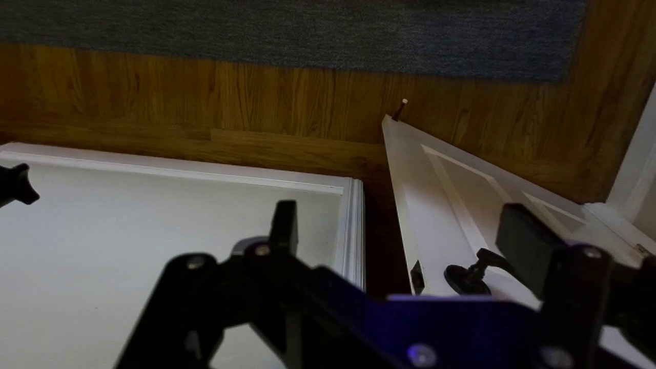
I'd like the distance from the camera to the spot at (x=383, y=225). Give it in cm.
160.5

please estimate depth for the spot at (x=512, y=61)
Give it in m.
1.321

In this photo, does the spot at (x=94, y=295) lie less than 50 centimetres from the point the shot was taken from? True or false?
False

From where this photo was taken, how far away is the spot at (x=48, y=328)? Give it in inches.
27.5

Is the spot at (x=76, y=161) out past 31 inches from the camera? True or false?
True

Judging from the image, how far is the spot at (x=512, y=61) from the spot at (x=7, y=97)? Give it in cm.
195.7

